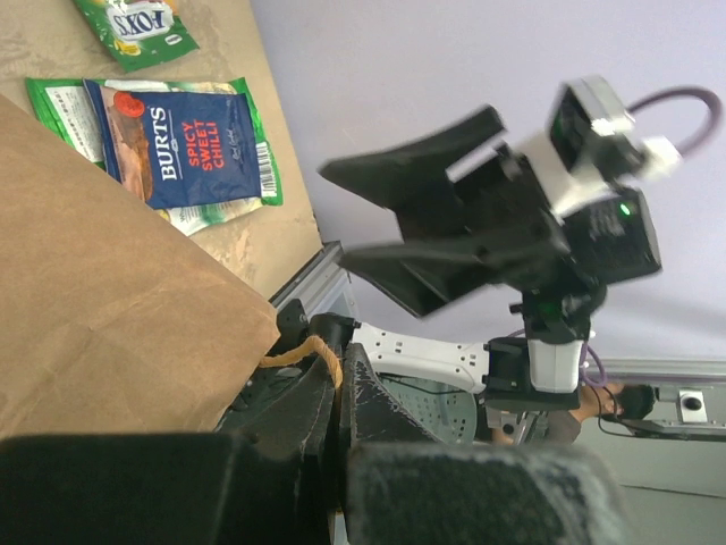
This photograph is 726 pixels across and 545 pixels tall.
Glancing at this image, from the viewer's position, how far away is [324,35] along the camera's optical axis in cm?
72.7

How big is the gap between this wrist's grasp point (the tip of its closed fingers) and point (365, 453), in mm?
114

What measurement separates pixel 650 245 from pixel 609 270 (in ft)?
0.10

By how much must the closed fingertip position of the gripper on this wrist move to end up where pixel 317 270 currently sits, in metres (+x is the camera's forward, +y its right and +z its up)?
(0.692, -0.090, 0.035)

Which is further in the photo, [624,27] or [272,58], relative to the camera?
[272,58]

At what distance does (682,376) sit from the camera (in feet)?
2.49

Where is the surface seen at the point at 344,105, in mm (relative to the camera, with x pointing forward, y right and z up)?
(772, -43, 300)

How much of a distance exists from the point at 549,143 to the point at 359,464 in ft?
0.96

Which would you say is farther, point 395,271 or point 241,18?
point 241,18

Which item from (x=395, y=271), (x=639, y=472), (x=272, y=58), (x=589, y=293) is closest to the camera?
(x=395, y=271)

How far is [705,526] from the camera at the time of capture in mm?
2249

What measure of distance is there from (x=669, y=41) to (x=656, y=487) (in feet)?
8.82

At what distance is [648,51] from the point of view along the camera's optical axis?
0.59 metres

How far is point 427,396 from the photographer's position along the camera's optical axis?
41.39 inches

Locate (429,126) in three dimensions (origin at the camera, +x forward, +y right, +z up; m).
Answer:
(0.741, 0.102, 0.252)

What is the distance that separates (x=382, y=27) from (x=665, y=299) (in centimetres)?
65.2

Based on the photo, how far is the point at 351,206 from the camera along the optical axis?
86.9 centimetres

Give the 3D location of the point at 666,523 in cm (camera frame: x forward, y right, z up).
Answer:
(234.2, 159.8, -132.7)

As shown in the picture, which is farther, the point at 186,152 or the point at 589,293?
the point at 186,152

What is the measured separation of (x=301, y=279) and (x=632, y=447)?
2421 mm

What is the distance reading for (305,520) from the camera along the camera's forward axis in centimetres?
6.1

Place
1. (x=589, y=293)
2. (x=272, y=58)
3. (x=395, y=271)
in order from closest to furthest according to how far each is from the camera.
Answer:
(x=395, y=271)
(x=589, y=293)
(x=272, y=58)

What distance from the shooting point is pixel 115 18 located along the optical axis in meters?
0.46

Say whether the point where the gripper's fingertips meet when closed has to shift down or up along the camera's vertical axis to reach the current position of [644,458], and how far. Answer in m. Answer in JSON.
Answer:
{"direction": "down", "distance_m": 0.969}

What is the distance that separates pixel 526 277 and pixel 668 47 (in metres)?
0.48

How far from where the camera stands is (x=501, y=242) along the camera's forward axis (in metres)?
0.25

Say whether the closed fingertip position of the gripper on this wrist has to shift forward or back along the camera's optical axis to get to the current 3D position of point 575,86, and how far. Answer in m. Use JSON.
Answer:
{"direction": "forward", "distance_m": 0.104}
